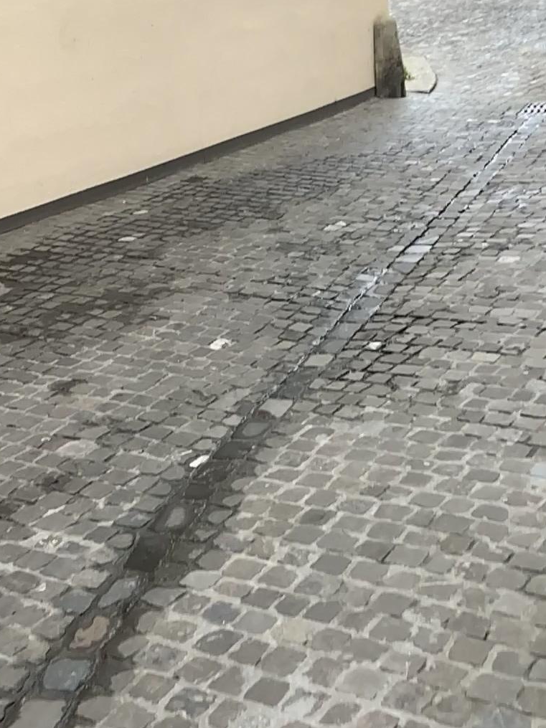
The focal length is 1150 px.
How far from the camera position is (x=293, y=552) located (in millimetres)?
3082

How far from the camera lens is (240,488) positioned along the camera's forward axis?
347cm

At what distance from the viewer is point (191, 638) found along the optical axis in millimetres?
2753

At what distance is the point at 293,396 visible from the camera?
13.4ft

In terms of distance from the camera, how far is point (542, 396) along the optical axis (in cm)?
386

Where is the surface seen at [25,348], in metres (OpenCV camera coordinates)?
(-1.05, -0.06, 4.86)

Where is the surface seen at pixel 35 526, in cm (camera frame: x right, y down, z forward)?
(-70, 48, 338)

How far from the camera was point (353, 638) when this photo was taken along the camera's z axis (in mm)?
2680

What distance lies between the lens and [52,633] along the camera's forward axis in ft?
9.32

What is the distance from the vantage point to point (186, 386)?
14.1ft

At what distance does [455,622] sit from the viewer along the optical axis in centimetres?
270
